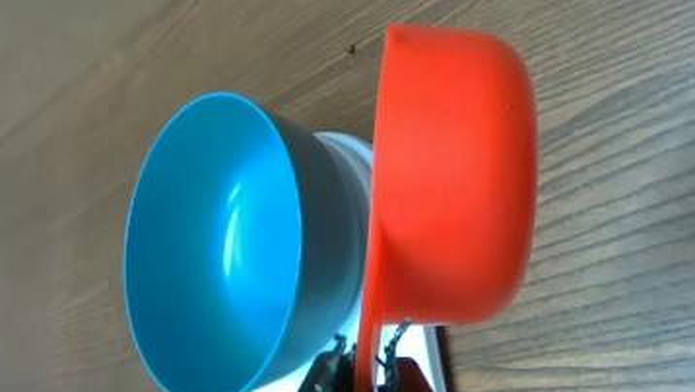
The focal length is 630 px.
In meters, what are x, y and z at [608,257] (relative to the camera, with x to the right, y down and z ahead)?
(0.124, 0.029, 0.292)

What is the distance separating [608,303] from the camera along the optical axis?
29.0 centimetres

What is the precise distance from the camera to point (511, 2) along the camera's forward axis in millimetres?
344

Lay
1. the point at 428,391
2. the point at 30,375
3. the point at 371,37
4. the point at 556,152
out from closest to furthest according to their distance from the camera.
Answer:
the point at 428,391, the point at 556,152, the point at 371,37, the point at 30,375

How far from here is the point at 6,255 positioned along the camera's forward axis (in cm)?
84.3

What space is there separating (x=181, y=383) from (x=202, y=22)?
0.342m

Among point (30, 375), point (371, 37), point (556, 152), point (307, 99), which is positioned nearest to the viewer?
point (556, 152)

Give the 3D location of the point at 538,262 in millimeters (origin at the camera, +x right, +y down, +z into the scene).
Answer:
(98, 34, 317)

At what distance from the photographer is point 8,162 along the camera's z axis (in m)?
0.887

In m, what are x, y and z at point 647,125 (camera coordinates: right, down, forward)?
(0.140, -0.033, 0.284)

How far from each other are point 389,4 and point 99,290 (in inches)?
16.67

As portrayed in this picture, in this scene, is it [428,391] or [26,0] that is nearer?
[428,391]

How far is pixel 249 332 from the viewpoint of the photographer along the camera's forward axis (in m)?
0.399

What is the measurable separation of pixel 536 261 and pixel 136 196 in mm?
244

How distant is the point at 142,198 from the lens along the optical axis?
0.403 metres

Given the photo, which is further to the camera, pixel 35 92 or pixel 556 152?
pixel 35 92

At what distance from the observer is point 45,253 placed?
2.473 feet

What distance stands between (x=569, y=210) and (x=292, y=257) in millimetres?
168

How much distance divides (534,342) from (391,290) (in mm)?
245

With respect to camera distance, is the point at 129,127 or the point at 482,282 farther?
the point at 129,127

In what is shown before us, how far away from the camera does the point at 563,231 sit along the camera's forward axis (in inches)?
12.18

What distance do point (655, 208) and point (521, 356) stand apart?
9.9cm

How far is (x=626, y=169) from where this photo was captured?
0.290 metres
